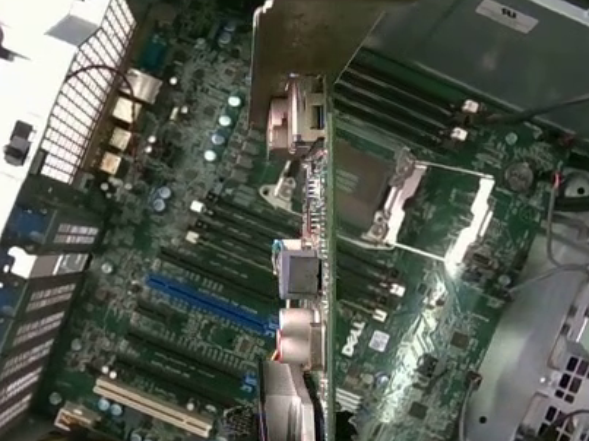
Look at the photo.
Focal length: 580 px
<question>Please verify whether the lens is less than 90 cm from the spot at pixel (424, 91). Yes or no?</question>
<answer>Yes.</answer>
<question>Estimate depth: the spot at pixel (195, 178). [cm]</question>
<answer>40.6</answer>
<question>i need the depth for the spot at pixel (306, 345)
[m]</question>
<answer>0.136</answer>
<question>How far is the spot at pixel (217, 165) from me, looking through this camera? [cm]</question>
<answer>40.8</answer>
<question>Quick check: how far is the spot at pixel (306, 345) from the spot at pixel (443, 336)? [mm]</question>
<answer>304</answer>
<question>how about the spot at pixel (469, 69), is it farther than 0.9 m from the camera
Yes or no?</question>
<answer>No.</answer>
